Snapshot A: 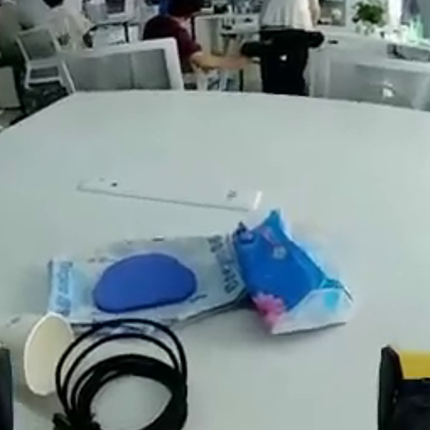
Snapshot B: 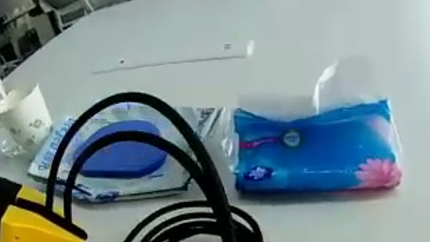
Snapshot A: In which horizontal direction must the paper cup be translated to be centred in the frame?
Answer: right
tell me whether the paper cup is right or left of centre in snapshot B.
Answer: left
